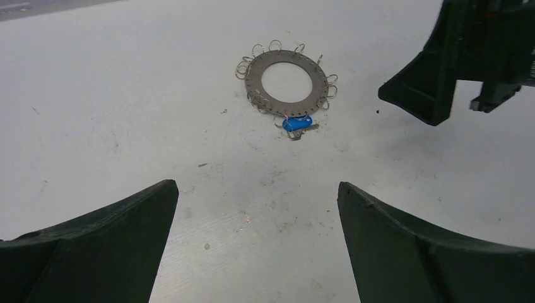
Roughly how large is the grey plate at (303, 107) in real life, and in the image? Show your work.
Physical size ≈ 13.8 cm
Edges: (244, 79), (327, 87)
Size in pixels = √((327 − 244)² + (87 − 79)²) = 83 px
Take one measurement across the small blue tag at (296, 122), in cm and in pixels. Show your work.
Physical size ≈ 4.8 cm
Edges: (283, 126), (312, 119)
Size in pixels = √((312 − 283)² + (126 − 119)²) = 30 px
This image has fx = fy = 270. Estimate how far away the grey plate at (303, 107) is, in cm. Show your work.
Depth = focal length × physical size ÷ size in pixels = 270 × 13.8 ÷ 83 = 44.9 cm
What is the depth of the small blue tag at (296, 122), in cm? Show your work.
Depth = focal length × physical size ÷ size in pixels = 270 × 4.8 ÷ 30 = 43.2 cm
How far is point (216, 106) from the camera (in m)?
0.423
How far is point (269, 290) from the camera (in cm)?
32.8
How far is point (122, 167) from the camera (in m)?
0.370
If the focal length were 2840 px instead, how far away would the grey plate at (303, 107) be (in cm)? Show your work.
Depth = focal length × physical size ÷ size in pixels = 2840 × 13.8 ÷ 83 = 472.2 cm
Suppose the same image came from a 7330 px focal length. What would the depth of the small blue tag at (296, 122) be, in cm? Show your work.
Depth = focal length × physical size ÷ size in pixels = 7330 × 4.8 ÷ 30 = 1172.8 cm
